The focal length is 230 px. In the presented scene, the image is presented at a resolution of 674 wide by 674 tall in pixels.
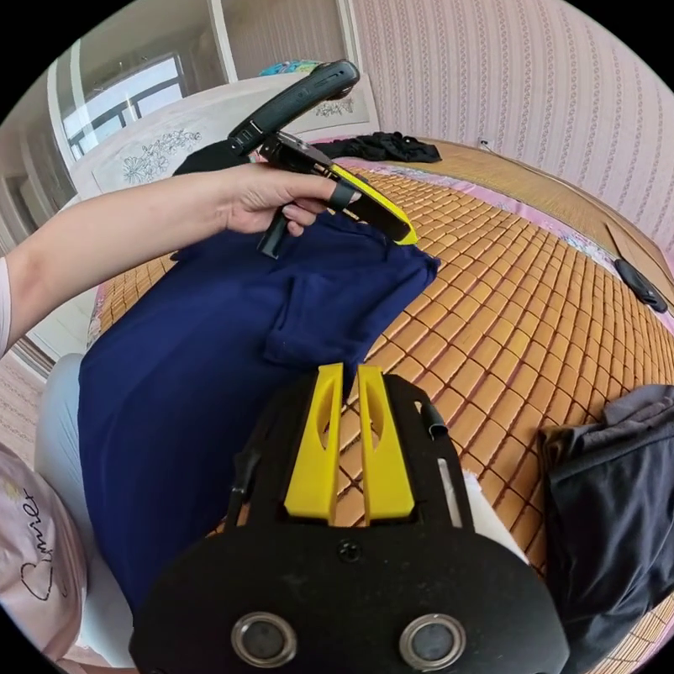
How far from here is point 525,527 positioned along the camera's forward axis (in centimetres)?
10.6

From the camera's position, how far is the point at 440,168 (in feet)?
2.209

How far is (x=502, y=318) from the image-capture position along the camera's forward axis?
238mm

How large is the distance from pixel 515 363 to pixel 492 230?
303mm

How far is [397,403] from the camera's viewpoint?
88mm

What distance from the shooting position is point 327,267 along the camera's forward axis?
32.2cm

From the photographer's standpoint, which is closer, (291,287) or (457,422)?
(457,422)

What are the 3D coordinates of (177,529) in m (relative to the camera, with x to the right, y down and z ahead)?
(-0.146, 0.164, 0.136)

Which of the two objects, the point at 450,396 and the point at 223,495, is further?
the point at 450,396

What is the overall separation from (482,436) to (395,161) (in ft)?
3.131

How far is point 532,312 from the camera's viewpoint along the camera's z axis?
0.777 feet

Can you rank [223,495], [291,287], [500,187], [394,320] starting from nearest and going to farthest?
1. [223,495]
2. [394,320]
3. [291,287]
4. [500,187]

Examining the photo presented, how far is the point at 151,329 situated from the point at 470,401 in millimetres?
425

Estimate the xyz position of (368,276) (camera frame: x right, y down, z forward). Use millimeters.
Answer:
(39, -78, 295)

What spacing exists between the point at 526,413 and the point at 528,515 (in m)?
0.093

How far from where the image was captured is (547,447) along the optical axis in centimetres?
13.2

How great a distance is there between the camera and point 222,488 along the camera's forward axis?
0.522ft

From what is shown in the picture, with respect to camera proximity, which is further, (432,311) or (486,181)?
(486,181)

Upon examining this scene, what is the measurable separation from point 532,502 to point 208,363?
0.342 m

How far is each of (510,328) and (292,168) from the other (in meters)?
0.287

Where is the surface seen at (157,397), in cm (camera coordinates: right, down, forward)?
(-21.2, 6.4, 22.6)

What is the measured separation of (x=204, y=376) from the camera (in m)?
0.232

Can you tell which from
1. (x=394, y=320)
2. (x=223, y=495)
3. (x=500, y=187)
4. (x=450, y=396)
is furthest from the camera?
(x=500, y=187)
